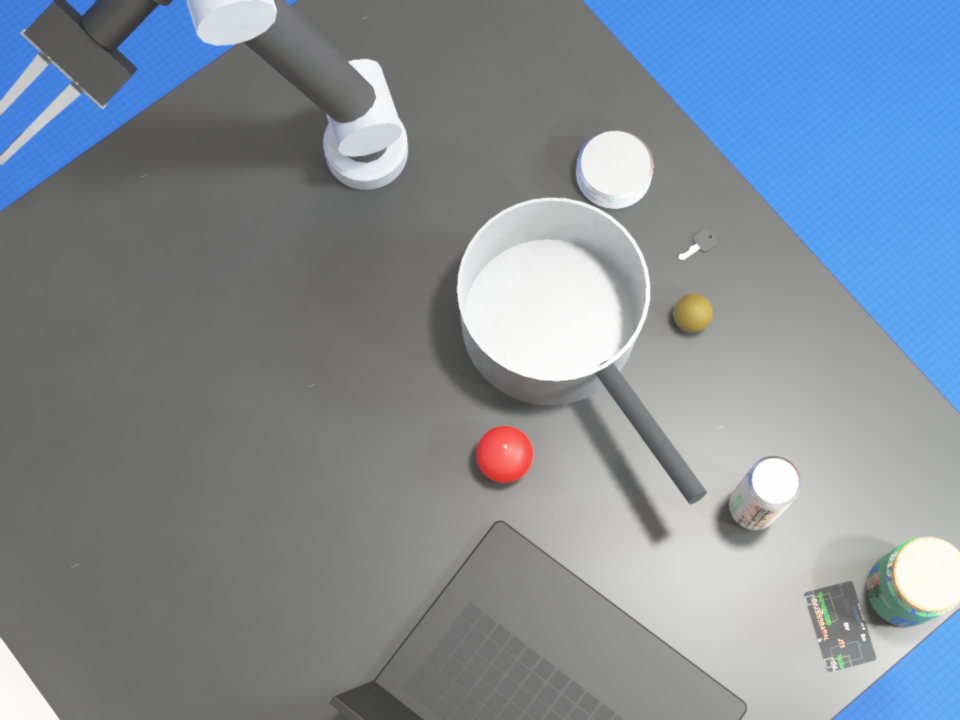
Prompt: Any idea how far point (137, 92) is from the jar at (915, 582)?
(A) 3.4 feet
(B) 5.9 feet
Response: B

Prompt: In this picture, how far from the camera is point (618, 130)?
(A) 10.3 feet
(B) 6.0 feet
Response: B

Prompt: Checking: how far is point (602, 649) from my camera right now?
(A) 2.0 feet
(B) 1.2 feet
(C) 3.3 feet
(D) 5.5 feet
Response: D

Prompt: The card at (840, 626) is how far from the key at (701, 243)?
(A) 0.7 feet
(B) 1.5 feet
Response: B

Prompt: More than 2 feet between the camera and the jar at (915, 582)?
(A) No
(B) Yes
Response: B

